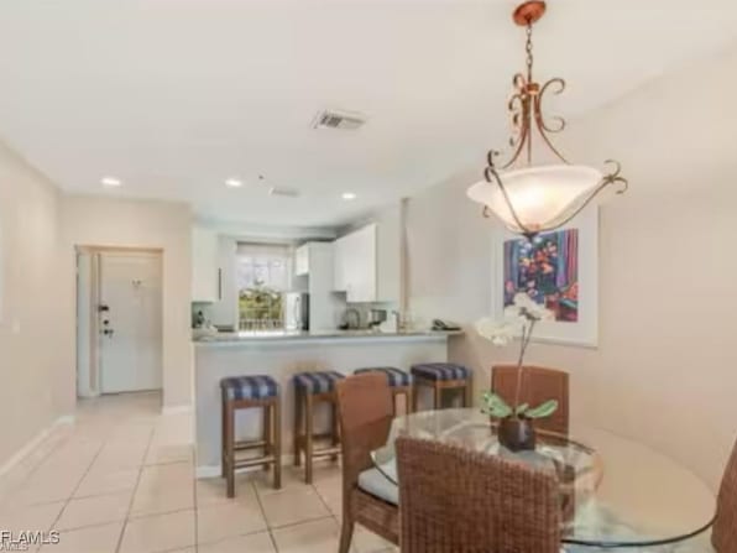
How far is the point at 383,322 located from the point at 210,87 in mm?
3803

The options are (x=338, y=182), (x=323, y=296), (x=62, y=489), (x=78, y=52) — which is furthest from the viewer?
(x=323, y=296)

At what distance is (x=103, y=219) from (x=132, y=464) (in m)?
2.78

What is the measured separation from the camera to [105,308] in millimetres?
6160

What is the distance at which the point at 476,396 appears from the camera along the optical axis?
4.00 meters

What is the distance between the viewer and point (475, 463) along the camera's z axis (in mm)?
1106

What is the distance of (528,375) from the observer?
8.56 feet

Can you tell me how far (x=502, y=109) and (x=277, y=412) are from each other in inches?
99.4

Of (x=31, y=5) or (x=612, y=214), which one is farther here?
(x=612, y=214)

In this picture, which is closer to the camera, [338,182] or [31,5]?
[31,5]

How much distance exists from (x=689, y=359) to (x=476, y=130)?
1881mm

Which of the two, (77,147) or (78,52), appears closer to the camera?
(78,52)

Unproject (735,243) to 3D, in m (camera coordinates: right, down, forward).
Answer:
(1.69, -0.15, 2.13)

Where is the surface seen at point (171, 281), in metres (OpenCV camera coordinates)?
(-2.31, 0.06, 5.37)

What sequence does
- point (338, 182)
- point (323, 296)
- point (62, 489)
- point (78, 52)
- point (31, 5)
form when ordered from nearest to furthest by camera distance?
point (31, 5), point (78, 52), point (62, 489), point (338, 182), point (323, 296)

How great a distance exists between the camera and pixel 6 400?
11.2ft

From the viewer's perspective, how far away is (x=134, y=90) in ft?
8.26

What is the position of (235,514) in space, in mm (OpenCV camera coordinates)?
(-829, 1479, 2865)

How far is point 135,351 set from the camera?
6.30 m

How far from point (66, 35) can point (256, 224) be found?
502cm

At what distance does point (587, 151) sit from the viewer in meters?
2.92

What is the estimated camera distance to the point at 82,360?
19.7 ft

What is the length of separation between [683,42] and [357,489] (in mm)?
2547
